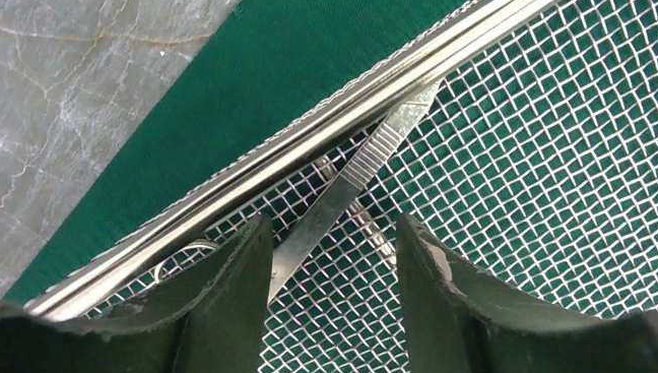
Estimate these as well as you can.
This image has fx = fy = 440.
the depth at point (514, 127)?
0.145 m
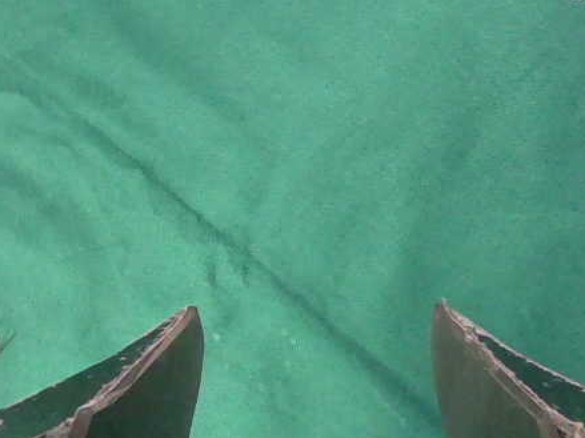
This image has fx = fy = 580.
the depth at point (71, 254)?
0.251 m
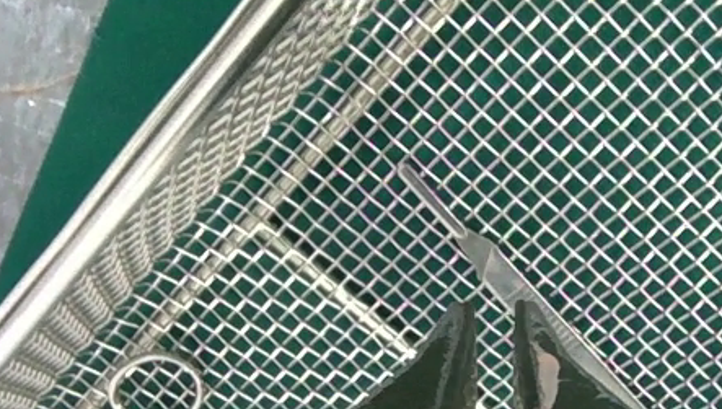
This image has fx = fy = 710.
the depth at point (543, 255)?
0.173 m
